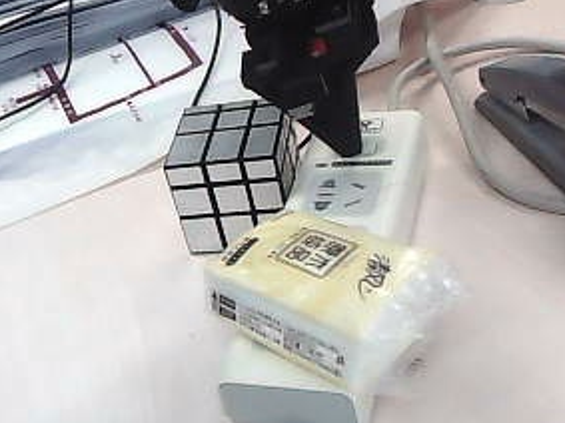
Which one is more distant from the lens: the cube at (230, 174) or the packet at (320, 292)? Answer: The cube.
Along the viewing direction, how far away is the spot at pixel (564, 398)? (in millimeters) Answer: 365 mm.
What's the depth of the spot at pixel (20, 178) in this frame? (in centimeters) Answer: 56.3 cm.
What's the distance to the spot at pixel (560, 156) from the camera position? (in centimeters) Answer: 46.2 cm.
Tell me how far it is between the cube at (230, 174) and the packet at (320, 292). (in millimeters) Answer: 122 mm.
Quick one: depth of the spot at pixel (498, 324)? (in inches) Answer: 15.8 in.
